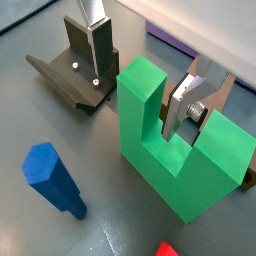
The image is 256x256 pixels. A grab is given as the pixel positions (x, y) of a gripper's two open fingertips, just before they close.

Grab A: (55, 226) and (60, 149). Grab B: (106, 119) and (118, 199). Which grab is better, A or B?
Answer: A

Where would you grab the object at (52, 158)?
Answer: [[34, 216], [78, 156]]

